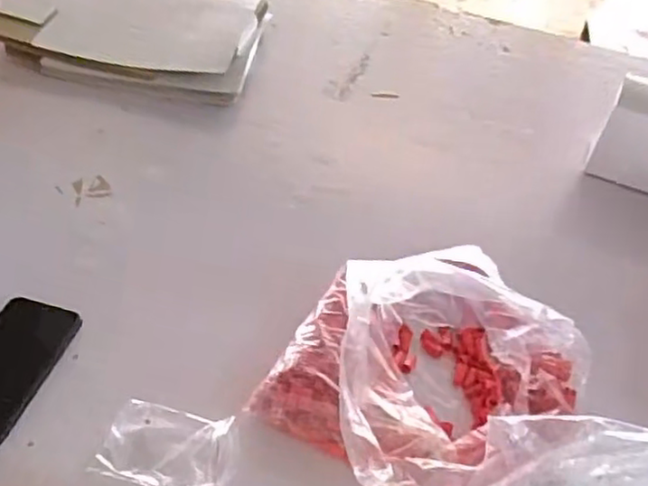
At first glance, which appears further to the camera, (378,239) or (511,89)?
(511,89)

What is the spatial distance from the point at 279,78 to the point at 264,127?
0.136 m

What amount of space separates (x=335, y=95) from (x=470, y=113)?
226 mm

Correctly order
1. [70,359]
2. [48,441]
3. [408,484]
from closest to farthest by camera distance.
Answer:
1. [408,484]
2. [48,441]
3. [70,359]

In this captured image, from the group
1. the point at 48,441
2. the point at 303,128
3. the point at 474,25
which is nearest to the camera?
the point at 48,441

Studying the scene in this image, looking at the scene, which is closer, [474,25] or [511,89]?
[511,89]

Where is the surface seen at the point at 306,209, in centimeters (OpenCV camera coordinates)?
(-2.5, -4.5, 90.5)

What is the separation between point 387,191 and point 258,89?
266mm

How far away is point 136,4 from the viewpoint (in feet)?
3.648

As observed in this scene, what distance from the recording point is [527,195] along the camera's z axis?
97.8 centimetres

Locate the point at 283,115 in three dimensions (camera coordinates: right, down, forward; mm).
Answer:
(-62, -189, 1002)

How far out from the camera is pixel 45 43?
998 mm

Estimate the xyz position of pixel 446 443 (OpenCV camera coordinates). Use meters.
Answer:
(0.103, 0.168, 0.537)

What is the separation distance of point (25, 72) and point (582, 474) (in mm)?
911

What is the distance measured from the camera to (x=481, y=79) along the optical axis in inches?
47.42

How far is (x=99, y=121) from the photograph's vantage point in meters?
0.943

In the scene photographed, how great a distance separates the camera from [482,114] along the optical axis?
1.110 meters

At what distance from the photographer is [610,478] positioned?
523mm

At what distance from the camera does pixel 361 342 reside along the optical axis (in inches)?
21.04

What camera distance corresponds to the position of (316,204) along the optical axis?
912 mm

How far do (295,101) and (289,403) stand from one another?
1.908ft

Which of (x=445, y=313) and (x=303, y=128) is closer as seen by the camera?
(x=445, y=313)

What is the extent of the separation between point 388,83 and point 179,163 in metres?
0.403
